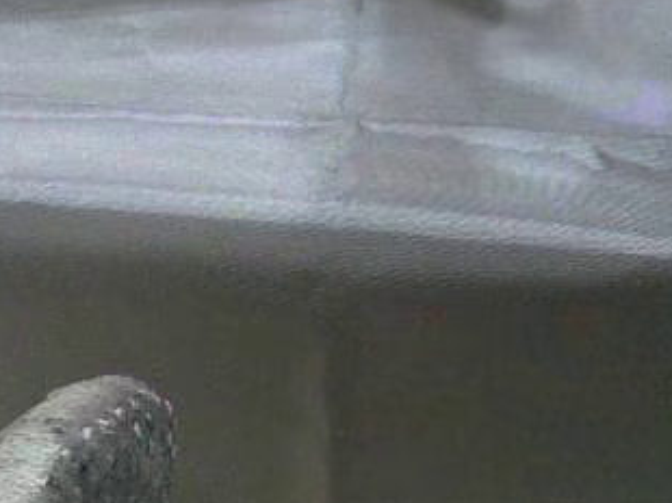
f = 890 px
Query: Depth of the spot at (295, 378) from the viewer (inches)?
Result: 9.2
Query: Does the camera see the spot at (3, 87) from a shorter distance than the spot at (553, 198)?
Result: No
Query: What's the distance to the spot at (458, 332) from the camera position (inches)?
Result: 8.5
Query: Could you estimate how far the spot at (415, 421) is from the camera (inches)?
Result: 9.4
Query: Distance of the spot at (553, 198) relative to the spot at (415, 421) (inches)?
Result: 2.8
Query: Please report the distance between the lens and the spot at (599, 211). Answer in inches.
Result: 8.3
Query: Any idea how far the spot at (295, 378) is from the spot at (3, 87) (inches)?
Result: 4.4
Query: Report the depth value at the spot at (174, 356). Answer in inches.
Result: 9.2
